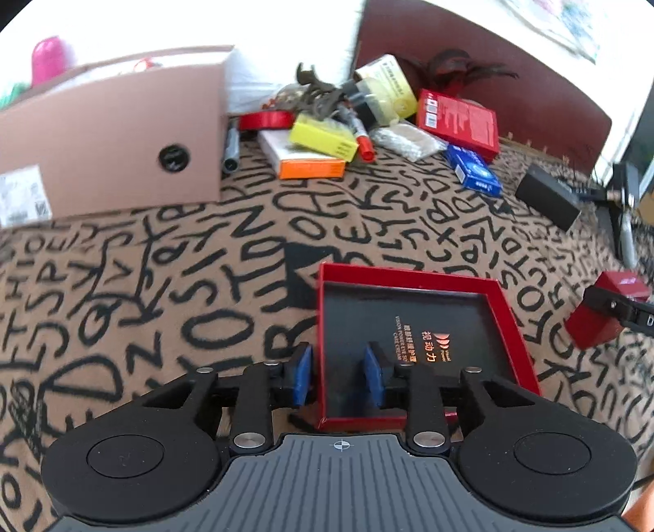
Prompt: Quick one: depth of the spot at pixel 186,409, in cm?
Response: It's 6.8 centimetres away.

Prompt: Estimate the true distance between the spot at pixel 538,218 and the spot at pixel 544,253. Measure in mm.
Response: Approximately 91 millimetres.

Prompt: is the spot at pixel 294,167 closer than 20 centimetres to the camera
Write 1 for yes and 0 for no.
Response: 0

